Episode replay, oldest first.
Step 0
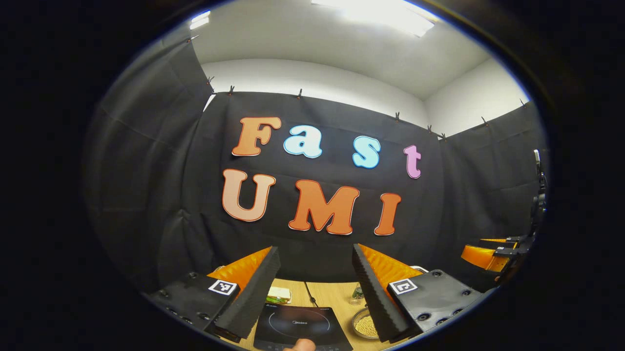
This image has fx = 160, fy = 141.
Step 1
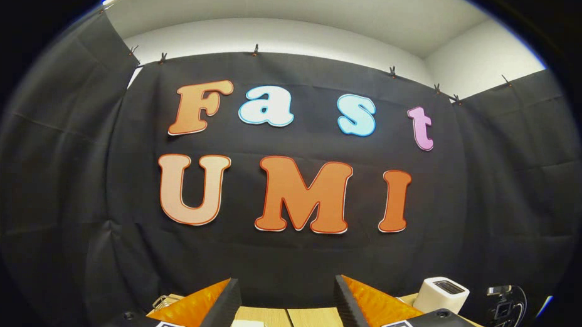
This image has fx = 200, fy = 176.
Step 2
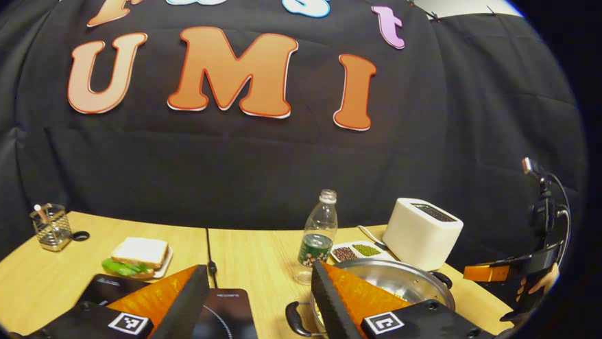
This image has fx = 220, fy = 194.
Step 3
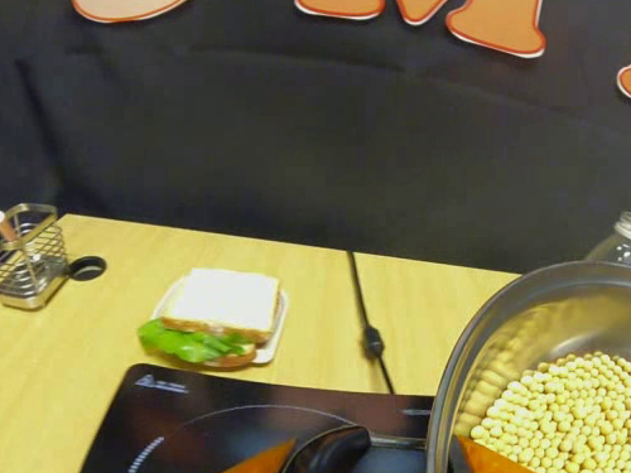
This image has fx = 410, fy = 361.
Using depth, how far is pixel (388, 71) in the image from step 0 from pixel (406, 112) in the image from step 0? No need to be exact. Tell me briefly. 92 centimeters or so.
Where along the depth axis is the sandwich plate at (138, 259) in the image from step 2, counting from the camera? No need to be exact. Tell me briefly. Around 31 centimeters.
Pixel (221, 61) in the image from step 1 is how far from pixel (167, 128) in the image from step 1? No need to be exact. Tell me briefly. Somewhere around 52 centimeters.
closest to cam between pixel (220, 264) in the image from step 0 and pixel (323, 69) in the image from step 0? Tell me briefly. Pixel (220, 264) in the image from step 0 is closest.
